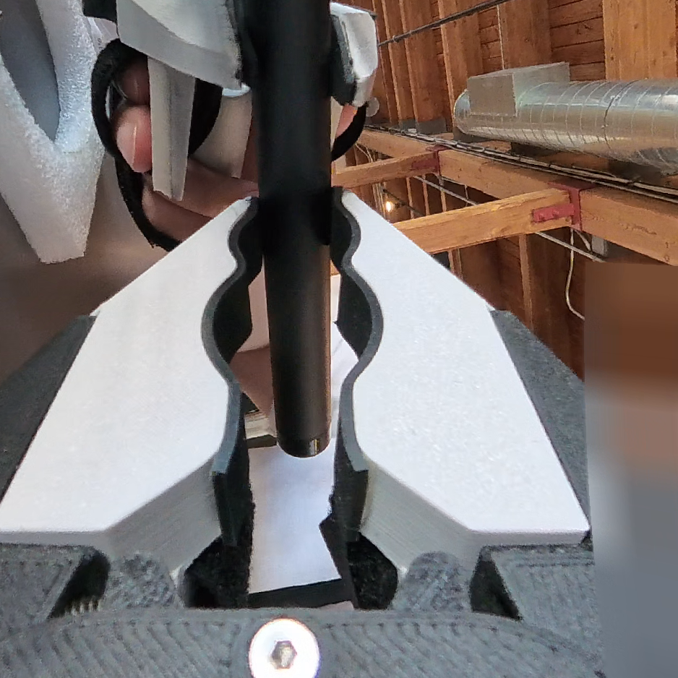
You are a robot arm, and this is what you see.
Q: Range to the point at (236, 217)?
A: approximately 11.8 cm
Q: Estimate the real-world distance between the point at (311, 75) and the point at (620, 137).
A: approximately 272.4 cm
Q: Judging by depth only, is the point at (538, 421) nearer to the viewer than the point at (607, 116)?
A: yes
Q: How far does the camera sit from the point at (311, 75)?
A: approximately 10.5 cm
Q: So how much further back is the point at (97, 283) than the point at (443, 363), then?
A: approximately 13.8 cm
